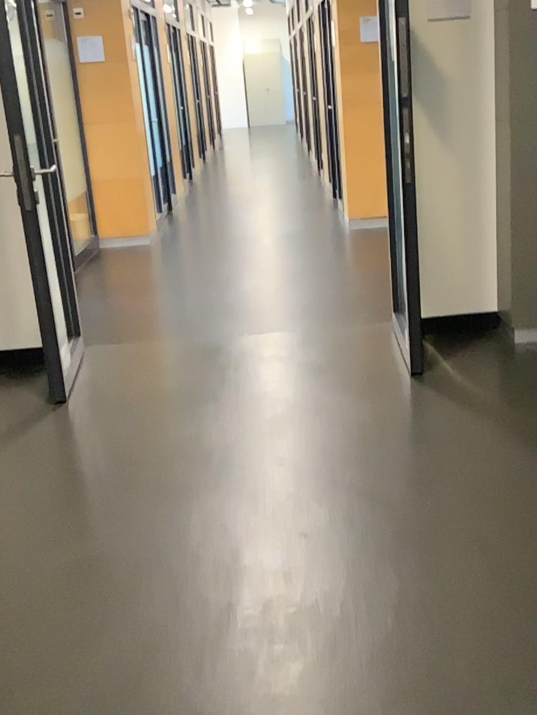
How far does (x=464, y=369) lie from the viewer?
4514mm

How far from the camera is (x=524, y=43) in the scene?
4535 millimetres

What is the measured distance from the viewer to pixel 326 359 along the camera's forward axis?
4.79 m

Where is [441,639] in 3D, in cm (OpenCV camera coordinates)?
(44, 71, 246)

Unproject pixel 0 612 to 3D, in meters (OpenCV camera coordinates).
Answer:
(-0.75, 0.71, 2.78)

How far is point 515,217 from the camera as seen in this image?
473 centimetres

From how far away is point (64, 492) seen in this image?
3.56 meters

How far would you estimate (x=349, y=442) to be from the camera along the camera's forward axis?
12.4ft

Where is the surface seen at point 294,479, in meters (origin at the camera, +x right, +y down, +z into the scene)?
(0.09, 0.44, 3.50)

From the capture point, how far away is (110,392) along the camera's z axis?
4.65m

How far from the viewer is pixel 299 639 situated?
2521mm

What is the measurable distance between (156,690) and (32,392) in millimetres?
2631

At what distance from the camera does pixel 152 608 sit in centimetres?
273
